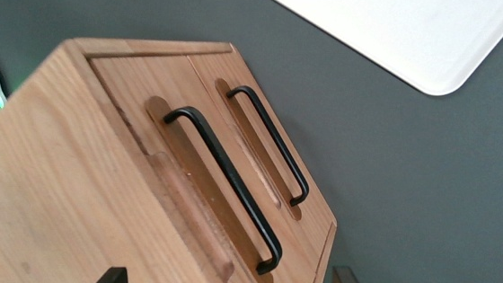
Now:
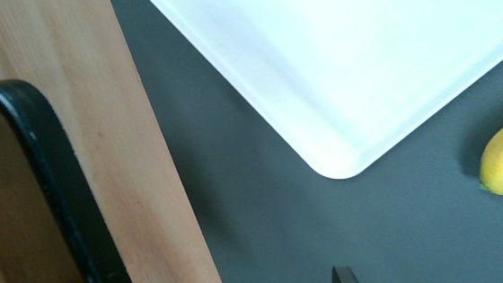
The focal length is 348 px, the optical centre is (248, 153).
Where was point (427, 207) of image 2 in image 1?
out of view
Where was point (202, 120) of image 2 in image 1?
[325, 80]
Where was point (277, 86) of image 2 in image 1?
[383, 39]
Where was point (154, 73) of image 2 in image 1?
[282, 54]
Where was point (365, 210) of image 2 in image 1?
[469, 116]
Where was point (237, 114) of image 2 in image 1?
[354, 68]
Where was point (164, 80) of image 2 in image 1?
[291, 57]
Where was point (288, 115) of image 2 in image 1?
[395, 58]
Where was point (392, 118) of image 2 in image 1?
[478, 39]
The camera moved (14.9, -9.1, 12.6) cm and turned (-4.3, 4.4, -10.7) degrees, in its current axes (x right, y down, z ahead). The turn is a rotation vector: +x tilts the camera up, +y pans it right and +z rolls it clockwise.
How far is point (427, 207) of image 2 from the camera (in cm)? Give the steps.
Same point in image 1: out of view, so can't triangulate
Depth ~ 33.1 cm
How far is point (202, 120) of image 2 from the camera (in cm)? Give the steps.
Same point in image 1: (325, 80)
Lens distortion: small
Without the rotation = (325, 80) rotated by (4.3, -4.4, 10.7) degrees = (313, 67)
Parallax in x = 313 - 202 = 111 px
Pixels from centre = 313 - 248 = 65 px
Depth = (focal length * move right - pixels from centre * move ahead) / parallax = (348 * 14.9 - 65 * 12.6) / 111 = (5185.2 - 819) / 111 = 4366.2 / 111 = 39.3 cm
